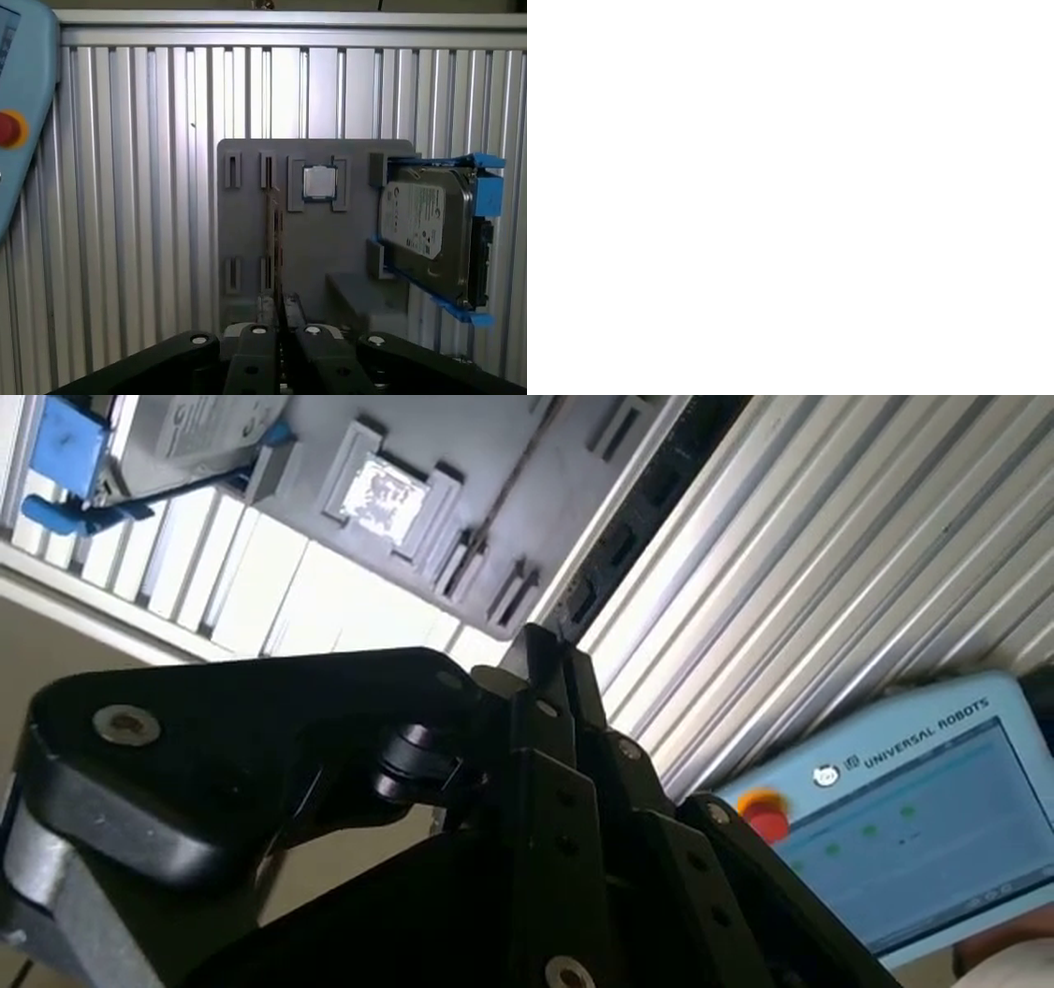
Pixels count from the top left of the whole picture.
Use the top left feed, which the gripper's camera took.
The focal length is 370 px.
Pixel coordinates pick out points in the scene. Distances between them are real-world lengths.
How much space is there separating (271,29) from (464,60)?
8.13 inches

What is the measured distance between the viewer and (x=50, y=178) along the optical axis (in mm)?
376

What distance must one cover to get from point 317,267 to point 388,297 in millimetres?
89

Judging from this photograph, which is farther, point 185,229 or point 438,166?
point 185,229

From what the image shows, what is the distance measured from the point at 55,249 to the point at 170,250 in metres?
0.12

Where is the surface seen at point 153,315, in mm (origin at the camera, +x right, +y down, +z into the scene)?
(-121, 128, 397)

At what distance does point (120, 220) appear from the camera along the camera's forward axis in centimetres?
38.7

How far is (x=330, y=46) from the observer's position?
0.38m

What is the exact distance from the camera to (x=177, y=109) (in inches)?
14.96

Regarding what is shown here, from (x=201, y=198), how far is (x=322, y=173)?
0.420 ft

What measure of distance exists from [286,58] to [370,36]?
3.50 inches

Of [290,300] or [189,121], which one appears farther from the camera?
[189,121]

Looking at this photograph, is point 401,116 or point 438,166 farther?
point 401,116

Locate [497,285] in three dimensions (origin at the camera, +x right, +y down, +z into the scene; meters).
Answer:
(0.265, 0.101, 0.423)

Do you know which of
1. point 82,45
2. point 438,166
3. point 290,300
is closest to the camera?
point 290,300

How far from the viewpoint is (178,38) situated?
371 millimetres

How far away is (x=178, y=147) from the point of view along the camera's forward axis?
384mm

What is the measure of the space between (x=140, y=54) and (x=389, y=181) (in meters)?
0.28

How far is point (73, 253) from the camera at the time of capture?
1.263 feet

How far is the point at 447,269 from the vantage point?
27.3 cm

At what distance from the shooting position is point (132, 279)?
0.39 m

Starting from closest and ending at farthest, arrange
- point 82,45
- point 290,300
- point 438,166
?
point 290,300
point 438,166
point 82,45

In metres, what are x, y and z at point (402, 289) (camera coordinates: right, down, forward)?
(0.154, 0.102, 0.412)
